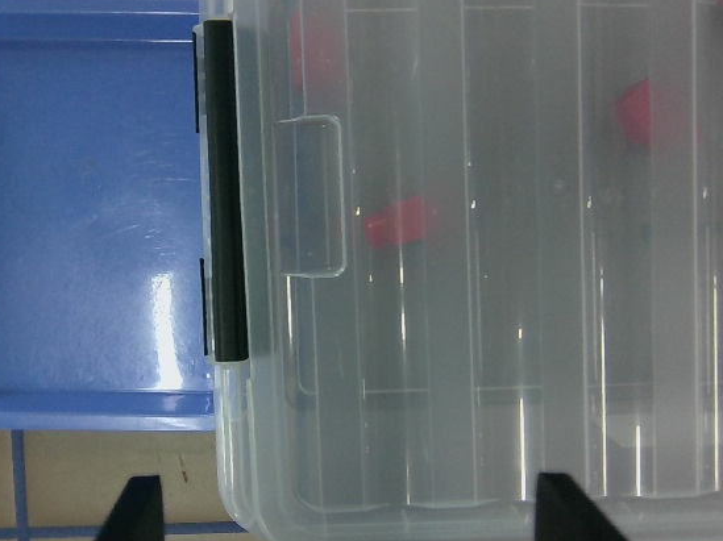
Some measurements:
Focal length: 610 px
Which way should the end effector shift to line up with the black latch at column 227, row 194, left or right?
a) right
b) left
b) left
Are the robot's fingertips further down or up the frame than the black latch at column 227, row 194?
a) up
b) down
b) down
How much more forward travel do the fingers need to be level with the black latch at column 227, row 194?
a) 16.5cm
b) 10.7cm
a) 16.5cm
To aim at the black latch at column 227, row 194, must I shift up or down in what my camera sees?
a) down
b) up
b) up
